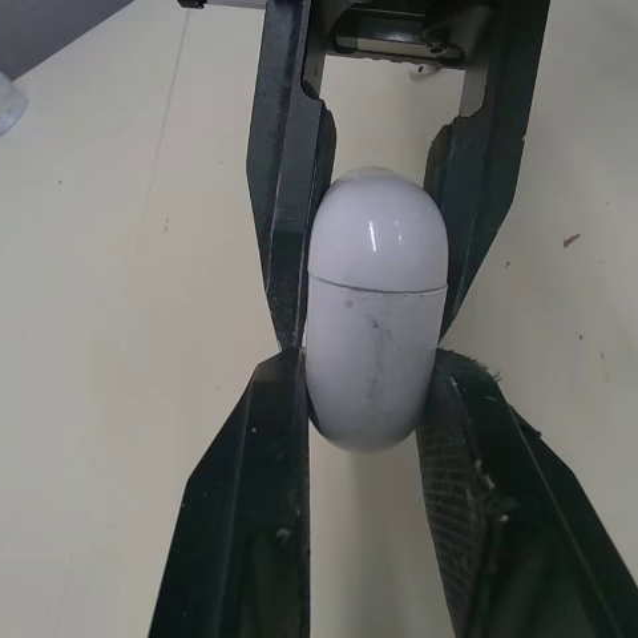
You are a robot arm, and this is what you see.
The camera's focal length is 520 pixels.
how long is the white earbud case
around 4.5 centimetres

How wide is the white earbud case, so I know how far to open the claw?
around 2.0 centimetres

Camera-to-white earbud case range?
around 7.5 centimetres

